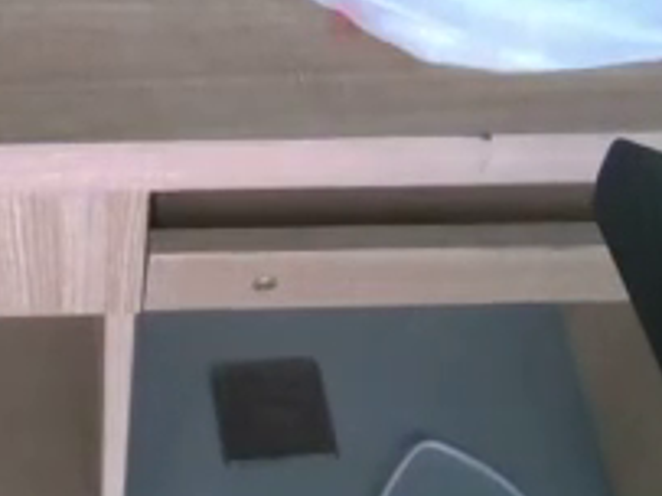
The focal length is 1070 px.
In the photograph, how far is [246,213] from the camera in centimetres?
47.3

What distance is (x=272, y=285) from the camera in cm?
49.2

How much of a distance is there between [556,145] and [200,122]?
0.13 m

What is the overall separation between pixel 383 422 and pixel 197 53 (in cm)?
72.5

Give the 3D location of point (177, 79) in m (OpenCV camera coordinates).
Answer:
(-0.054, -0.061, 0.388)

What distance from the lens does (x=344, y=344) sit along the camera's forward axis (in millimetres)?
1110

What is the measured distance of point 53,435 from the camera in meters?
0.86

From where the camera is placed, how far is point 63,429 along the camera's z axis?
0.86 meters

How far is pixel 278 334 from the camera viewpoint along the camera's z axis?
1114mm

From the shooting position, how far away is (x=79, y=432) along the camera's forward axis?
34.47 inches

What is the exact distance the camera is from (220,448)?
1.02m

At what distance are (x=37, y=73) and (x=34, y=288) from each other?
11.5 cm

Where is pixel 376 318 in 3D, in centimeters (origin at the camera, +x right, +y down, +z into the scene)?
(4.5, 7.2, 113.5)

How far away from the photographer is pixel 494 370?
112.9 centimetres

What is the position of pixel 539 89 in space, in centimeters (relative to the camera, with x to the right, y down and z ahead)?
(7.4, -5.8, 41.8)

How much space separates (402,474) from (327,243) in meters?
0.61
